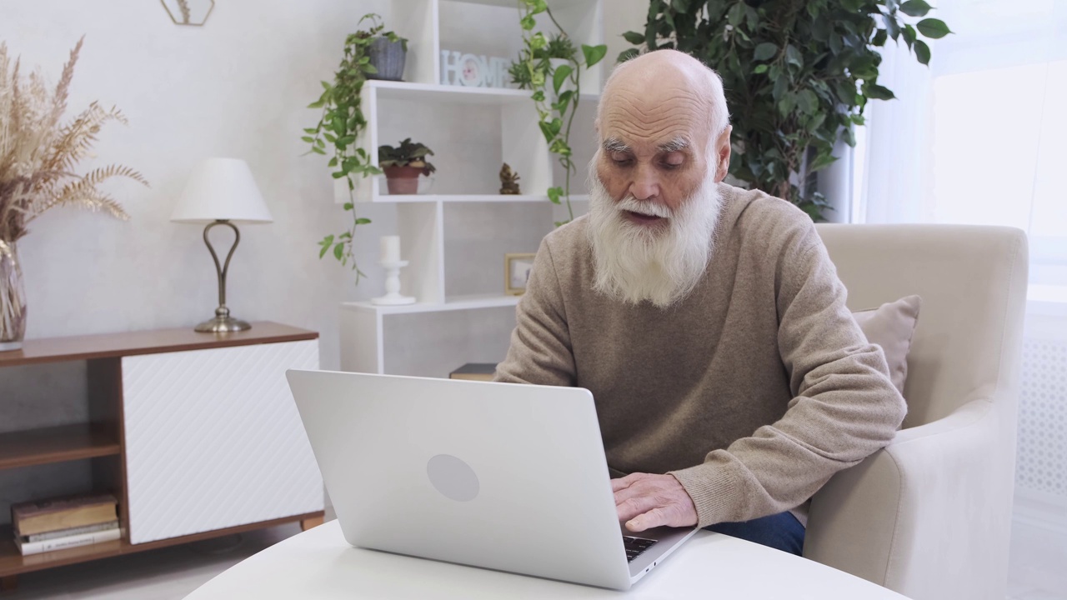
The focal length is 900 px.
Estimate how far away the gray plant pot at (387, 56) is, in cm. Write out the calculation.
Endpoints: (385, 37), (385, 80)
True size: about 14.2 cm
Size in pixels = 80 - 37 = 43 px
Depth = focal length * true size / size in pixels = 900 * 14.2 / 43 = 297.2 cm
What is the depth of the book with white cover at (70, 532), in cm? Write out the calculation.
Endpoints: (21, 540), (118, 524)
True size: about 27.3 cm
Size in pixels = sqrt((118 - 21)^2 + (540 - 524)^2) = 98 px
Depth = focal length * true size / size in pixels = 900 * 27.3 / 98 = 250.7 cm
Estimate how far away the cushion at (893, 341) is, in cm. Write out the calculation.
Endpoints: (901, 298), (902, 394)
True size: about 17.4 cm
Size in pixels = sqrt((902 - 901)^2 + (394 - 298)^2) = 96 px
Depth = focal length * true size / size in pixels = 900 * 17.4 / 96 = 163.1 cm
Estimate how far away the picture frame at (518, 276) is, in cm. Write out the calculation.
Endpoints: (518, 253), (518, 295)
True size: about 15.5 cm
Size in pixels = 295 - 253 = 42 px
Depth = focal length * true size / size in pixels = 900 * 15.5 / 42 = 332.1 cm
